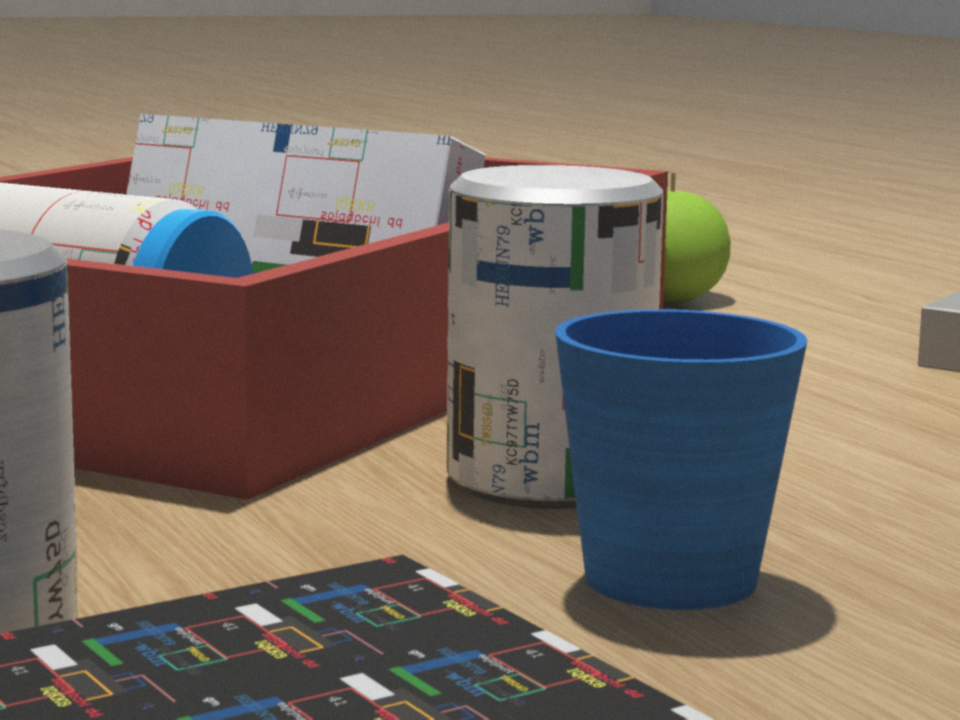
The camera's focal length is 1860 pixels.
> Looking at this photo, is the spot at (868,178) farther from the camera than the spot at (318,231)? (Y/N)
Y
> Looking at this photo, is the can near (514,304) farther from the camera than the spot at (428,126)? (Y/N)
N
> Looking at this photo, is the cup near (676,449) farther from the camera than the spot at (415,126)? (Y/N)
N
